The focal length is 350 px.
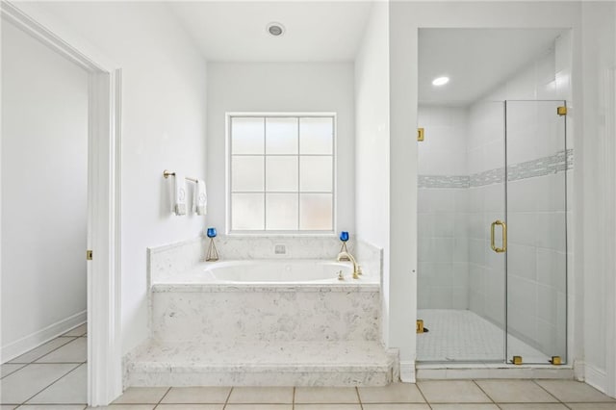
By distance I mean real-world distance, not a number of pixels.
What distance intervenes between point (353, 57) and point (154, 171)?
2253mm

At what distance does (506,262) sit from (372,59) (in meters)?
1.74

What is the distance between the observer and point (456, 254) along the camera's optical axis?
7.73 feet

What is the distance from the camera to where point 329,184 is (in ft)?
12.7

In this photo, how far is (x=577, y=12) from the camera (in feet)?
7.28

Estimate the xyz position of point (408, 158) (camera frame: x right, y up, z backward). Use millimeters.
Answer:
(626, 290, -2186)

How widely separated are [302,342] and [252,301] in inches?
17.6

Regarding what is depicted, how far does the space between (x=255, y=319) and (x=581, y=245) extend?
7.14 ft

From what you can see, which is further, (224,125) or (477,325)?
(224,125)

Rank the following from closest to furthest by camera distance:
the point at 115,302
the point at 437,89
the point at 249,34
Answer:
1. the point at 115,302
2. the point at 437,89
3. the point at 249,34

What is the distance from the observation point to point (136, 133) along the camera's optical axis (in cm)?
221

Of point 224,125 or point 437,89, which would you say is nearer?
point 437,89

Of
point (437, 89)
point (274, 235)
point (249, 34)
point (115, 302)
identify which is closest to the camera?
point (115, 302)

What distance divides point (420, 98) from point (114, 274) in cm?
216

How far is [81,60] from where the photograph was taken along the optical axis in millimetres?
1771

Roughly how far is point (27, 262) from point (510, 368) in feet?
11.6

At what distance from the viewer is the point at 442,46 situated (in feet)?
7.83

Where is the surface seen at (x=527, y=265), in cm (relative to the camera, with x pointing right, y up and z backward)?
(148, -40, -236)

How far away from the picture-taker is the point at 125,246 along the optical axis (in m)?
2.08

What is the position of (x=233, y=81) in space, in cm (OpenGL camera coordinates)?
(-78, 129, -366)

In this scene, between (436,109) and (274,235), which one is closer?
(436,109)

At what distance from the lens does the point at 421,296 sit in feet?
7.44

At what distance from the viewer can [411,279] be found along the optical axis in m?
2.19
